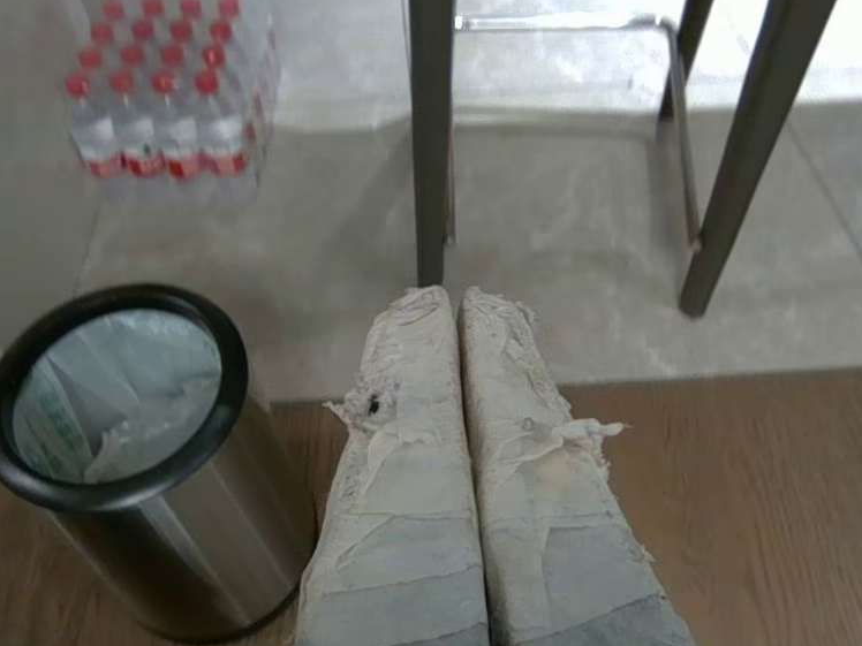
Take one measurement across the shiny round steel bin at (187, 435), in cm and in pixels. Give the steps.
Actual span ≈ 18.4 cm
Edge pixels: (76, 548), (249, 374)
Apparent span = √((249 - 76)² + (548 - 374)²) = 245 px
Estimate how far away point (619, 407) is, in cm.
90.6
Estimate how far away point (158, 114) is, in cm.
102.7
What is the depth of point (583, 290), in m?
1.014
